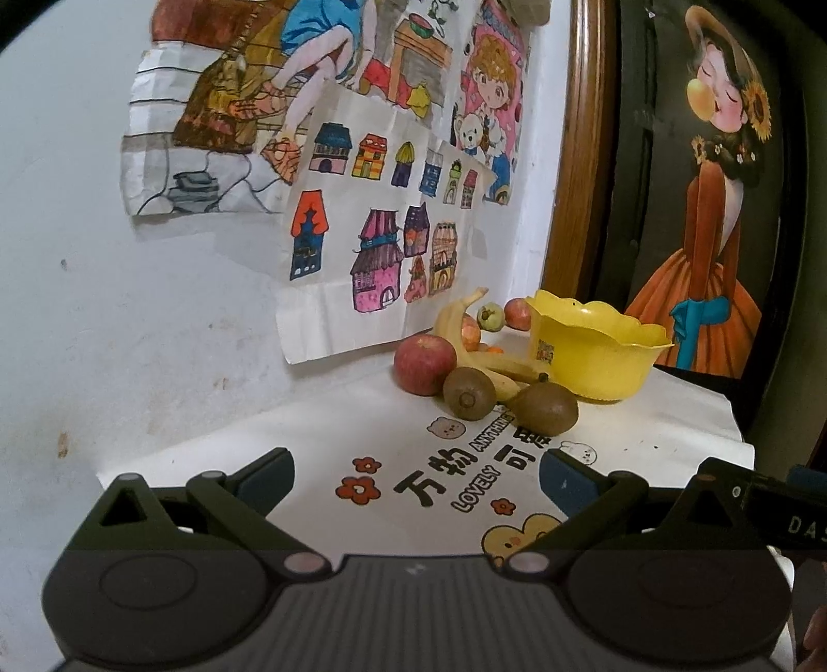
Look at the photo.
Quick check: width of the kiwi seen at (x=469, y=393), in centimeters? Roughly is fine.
5
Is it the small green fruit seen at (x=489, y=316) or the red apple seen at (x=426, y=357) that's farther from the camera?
small green fruit
